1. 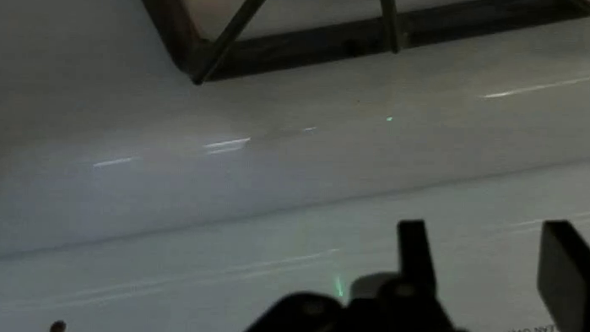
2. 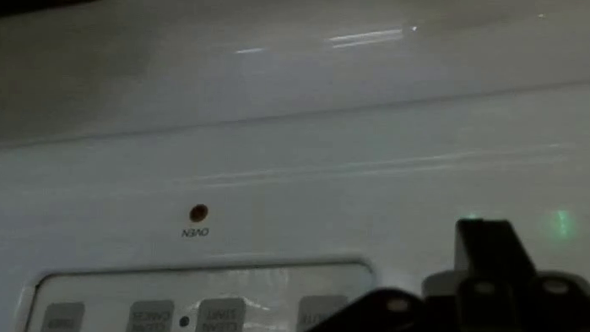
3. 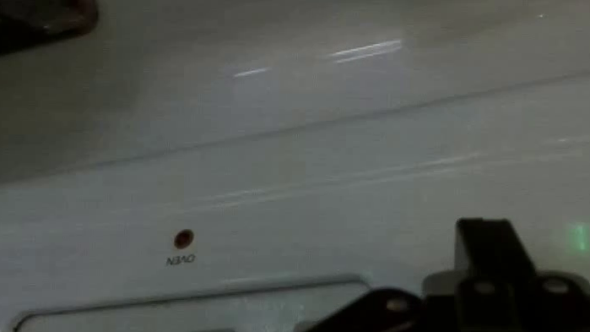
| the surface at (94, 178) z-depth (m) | 0.26 |
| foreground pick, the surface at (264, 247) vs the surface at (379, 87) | surface at (264, 247) |
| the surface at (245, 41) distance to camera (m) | 0.34 |
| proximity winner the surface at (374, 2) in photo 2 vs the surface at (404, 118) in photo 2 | surface at (404, 118) in photo 2 |
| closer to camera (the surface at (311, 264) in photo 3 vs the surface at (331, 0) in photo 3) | surface at (311, 264) in photo 3 |
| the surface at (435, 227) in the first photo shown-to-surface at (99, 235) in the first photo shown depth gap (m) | 0.13 |
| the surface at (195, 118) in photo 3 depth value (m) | 0.35 |
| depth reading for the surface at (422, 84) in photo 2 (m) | 0.32 |
